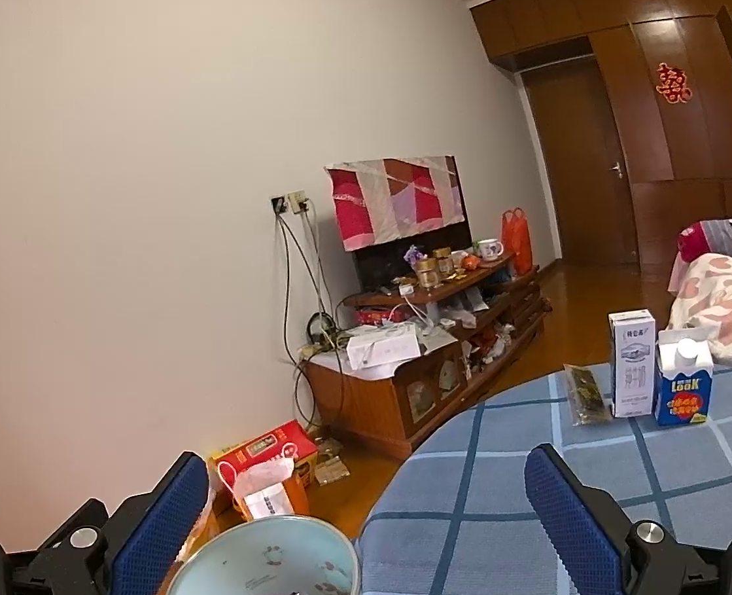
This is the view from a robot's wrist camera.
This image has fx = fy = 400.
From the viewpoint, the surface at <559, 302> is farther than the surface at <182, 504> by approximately 8.9 ft.
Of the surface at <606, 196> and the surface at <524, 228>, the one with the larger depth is the surface at <606, 196>.
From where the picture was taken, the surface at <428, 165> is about 6.5 ft away.
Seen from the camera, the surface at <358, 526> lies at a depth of 3.7 ft.
